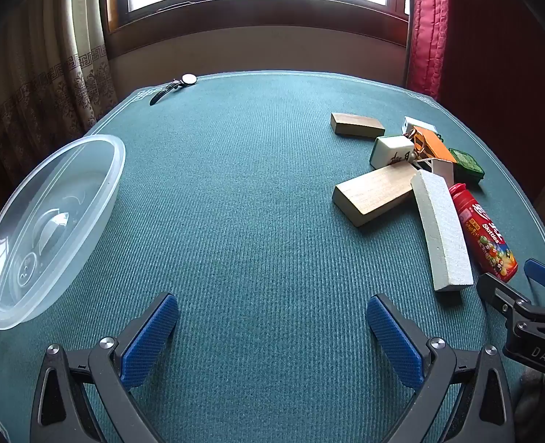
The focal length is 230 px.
Tell me how far into the scene the surface at (133, 90) sits, measured from the camera. [millimetres] Just the number.

584

I'm wondering how far the surface at (134, 302) is from the surface at (320, 218). [millimetres] Just the number.

128

How far would I have to move to get from the surface at (250, 174) to the surface at (304, 388) in a straight line in millimetres? Just the number.

150

camera to the surface at (387, 68) longer than camera to the surface at (134, 302)?

Yes

How far does the surface at (136, 114) lie from the point of view of this shot in millimetres? Just the number.

293

Any idea how far the surface at (387, 68) is from the surface at (133, 90) in millimetres? Just the number.

897

Compute the depth of the surface at (304, 388) in camera coordinates. [millimetres] Just the number.

82

